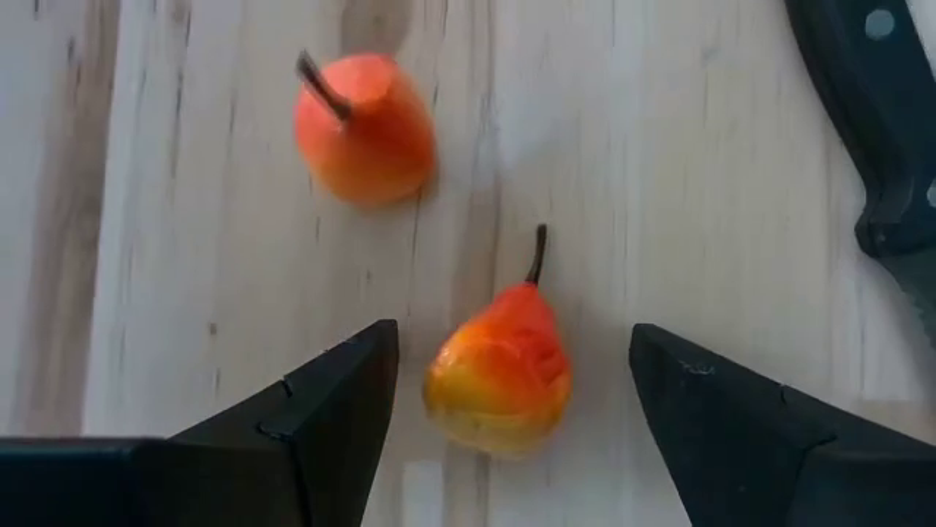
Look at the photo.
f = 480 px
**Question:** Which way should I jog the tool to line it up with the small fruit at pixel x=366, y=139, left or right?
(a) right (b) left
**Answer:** b

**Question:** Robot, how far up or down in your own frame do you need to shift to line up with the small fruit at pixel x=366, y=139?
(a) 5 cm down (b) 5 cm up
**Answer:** b

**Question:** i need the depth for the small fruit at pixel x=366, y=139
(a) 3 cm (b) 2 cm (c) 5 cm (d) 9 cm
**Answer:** d

